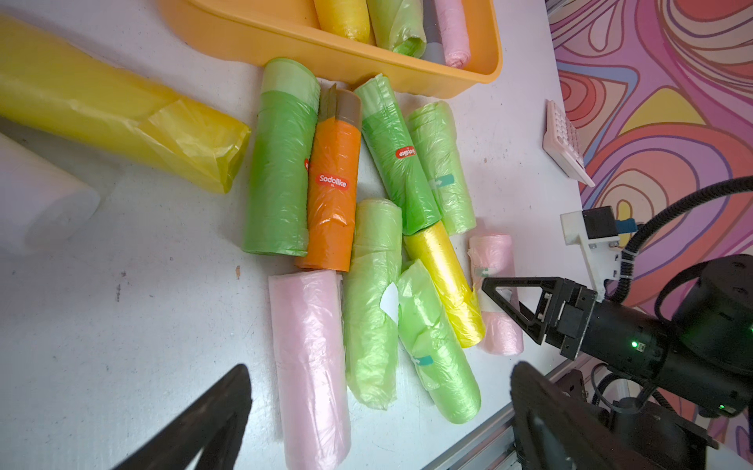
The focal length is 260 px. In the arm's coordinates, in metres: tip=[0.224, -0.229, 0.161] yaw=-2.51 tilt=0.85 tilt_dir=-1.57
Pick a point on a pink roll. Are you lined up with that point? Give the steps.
Pink roll: pixel (304, 294)
Where the gripper would land if it went straight down: (292, 334)
Error right in the picture ≈ 0.006 m
Error up in the picture ≈ 0.024 m
Picture right, in the arm's axes = (cos(yaw), sin(yaw)) = (cos(-2.51), sin(-2.51)) = (-0.807, -0.590)
Picture up, in the arm's axes = (-sin(yaw), cos(yaw)) = (0.590, -0.807)
Move = error right · picture right + error up · picture up = 0.006 · (-0.807, -0.590) + 0.024 · (0.590, -0.807) = (0.009, -0.023) m
Goal = tip + move = (0.224, -0.229) + (0.009, -0.023) = (0.233, -0.252) m
Distance to move = √(0.009² + (-0.023)²) = 0.025 m
Lined up (within 0.02 m)? 0.025 ≥ 0.02, so no
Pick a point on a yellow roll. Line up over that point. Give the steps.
Yellow roll: pixel (430, 245)
Where the gripper would land if it went straight down: (292, 334)
Error right in the picture ≈ 0.134 m
Error up in the picture ≈ 0.067 m
Picture right, in the arm's axes = (cos(yaw), sin(yaw)) = (cos(-2.51), sin(-2.51)) = (-0.807, -0.590)
Picture up, in the arm's axes = (-sin(yaw), cos(yaw)) = (0.590, -0.807)
Move = error right · picture right + error up · picture up = 0.134 · (-0.807, -0.590) + 0.067 · (0.590, -0.807) = (-0.069, -0.133) m
Goal = tip + move = (0.224, -0.229) + (-0.069, -0.133) = (0.155, -0.362) m
Distance to move = √((-0.069)² + (-0.133)²) = 0.150 m
Lined up already (within 0.02 m)? 0.150 ≥ 0.02, so no
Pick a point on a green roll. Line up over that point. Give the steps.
Green roll: pixel (286, 126)
Where the gripper would land if it went straight down: (292, 334)
Error right in the picture ≈ -0.012 m
Error up in the picture ≈ 0.143 m
Picture right, in the arm's axes = (cos(yaw), sin(yaw)) = (cos(-2.51), sin(-2.51)) = (-0.807, -0.590)
Picture up, in the arm's axes = (-sin(yaw), cos(yaw)) = (0.590, -0.807)
Move = error right · picture right + error up · picture up = -0.012 · (-0.807, -0.590) + 0.143 · (0.590, -0.807) = (0.094, -0.108) m
Goal = tip + move = (0.224, -0.229) + (0.094, -0.108) = (0.318, -0.337) m
Distance to move = √(0.094² + (-0.108)²) = 0.143 m
Lined up already (within 0.02 m)? 0.143 ≥ 0.02, so no
